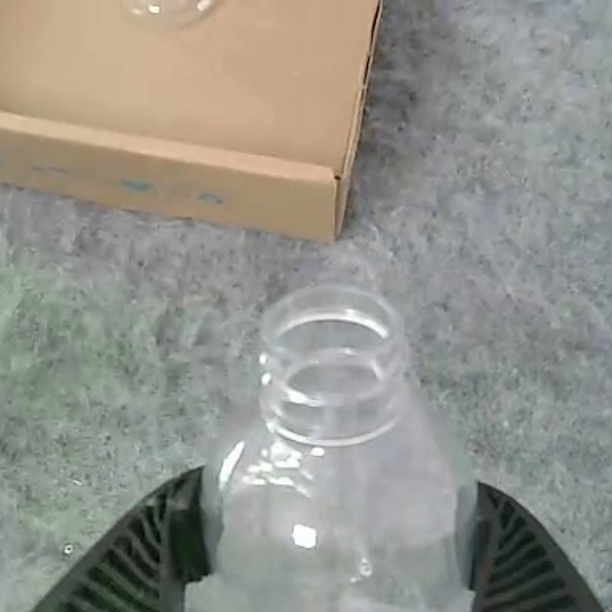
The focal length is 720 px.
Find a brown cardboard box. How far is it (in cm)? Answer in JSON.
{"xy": [223, 120], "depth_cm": 26.1}
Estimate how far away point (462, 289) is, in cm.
25.2
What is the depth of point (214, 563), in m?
0.129
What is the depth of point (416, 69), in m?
0.265
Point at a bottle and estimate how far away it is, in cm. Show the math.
Pixel: (337, 493)
Edge pixels: (206, 525), (470, 525)
Size in the image = 470 - 206 = 264 px
True size ≈ 4.7 cm
Depth = focal length · true size / size in the image = 720 · 4.7 / 264 = 12.8 cm
